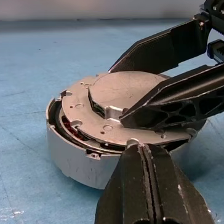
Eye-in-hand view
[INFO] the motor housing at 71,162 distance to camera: 121mm
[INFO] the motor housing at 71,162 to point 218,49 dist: 116mm
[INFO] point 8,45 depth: 373mm
